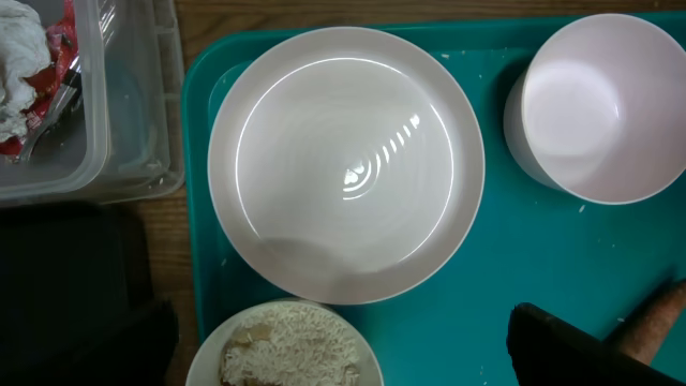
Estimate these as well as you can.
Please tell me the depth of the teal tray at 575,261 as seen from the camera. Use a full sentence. The distance between the lens and the teal tray at 575,261 is 0.264 metres.
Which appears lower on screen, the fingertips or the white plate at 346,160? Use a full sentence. In the 2D image, the fingertips appear lower than the white plate at 346,160.
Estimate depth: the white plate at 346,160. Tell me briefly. The white plate at 346,160 sits 0.251 metres from the camera.
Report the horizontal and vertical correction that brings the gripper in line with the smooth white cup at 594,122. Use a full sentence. Lining the jaws up with the smooth white cup at 594,122 requires a translation of 0.189 metres right and 0.006 metres up.
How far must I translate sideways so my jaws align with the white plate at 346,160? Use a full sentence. Lining my fingers up with the white plate at 346,160 takes a sideways move of 0.002 metres right.
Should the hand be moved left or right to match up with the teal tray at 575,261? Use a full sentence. To line up with the teal tray at 575,261, the gripper must shift right.
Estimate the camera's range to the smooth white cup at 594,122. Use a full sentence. The estimated depth of the smooth white cup at 594,122 from the camera is 0.259 metres.
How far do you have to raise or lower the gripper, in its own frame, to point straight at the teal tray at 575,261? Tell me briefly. It's 0.090 metres down in the gripper's frame.
